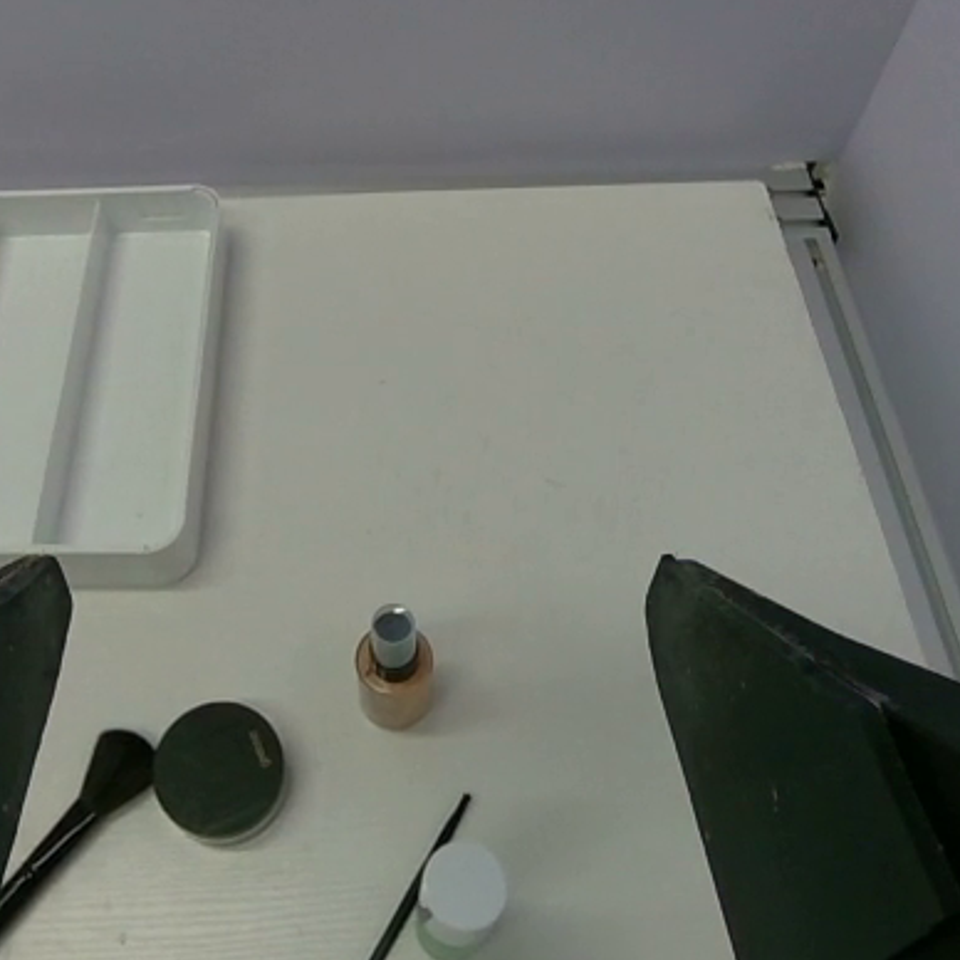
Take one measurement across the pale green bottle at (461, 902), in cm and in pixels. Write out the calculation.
Actual span ≈ 2.9 cm
Edges: (420, 882), (498, 920)
Apparent span = √((498 - 420)² + (920 - 882)²) = 87 px
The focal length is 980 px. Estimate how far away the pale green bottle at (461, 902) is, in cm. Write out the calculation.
Depth = focal length · actual span / apparent span = 980 · 2.9 / 87 = 32.7 cm
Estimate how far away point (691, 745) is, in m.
0.128
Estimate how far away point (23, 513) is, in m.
0.558
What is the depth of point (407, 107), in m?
0.676
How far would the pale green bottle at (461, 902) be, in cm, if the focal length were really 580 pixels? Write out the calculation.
Depth = focal length · actual span / apparent span = 580 · 2.9 / 87 = 19.3 cm
